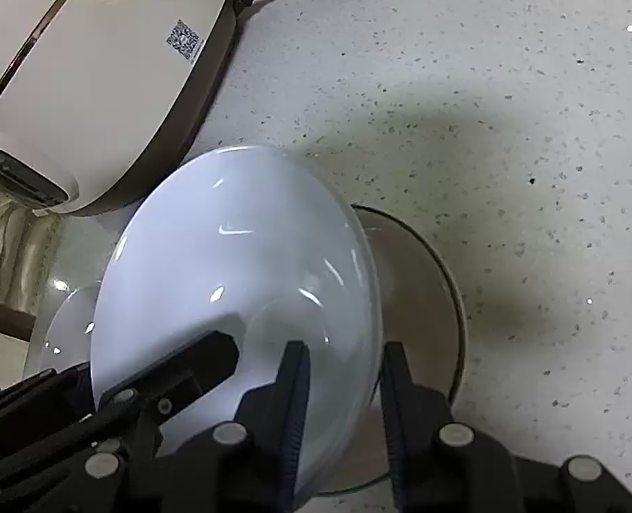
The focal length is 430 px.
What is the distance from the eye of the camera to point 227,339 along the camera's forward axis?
144 mm

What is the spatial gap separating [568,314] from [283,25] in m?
0.305

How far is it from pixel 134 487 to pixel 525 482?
0.245ft

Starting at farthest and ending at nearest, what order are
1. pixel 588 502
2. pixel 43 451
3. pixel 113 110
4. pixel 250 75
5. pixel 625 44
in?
pixel 250 75 > pixel 113 110 > pixel 625 44 > pixel 43 451 > pixel 588 502

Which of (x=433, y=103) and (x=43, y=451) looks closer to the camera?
(x=43, y=451)

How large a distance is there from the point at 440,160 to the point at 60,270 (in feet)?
1.207

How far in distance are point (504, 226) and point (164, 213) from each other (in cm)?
14.3

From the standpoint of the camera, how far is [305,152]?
0.830 ft

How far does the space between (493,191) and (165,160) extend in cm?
22.8

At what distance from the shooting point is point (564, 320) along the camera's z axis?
15.3 centimetres

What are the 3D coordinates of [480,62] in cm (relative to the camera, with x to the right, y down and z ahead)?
(9.3, -11.2, 21.4)

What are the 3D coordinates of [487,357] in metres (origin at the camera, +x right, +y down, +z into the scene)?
(0.071, 0.042, 0.165)

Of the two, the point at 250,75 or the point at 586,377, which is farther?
the point at 250,75

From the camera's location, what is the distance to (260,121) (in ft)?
0.936

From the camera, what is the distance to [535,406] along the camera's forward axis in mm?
148

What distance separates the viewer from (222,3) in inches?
11.79

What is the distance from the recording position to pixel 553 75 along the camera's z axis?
0.621ft

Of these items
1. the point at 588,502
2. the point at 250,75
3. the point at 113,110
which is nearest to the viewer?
the point at 588,502

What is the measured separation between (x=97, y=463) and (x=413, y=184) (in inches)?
7.27

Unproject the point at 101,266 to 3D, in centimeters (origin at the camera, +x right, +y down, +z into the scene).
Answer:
(-18.2, 0.8, 33.1)

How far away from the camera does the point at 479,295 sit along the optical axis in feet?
0.575

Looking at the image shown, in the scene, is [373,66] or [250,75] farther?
[250,75]

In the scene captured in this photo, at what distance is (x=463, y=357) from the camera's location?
6.53 inches
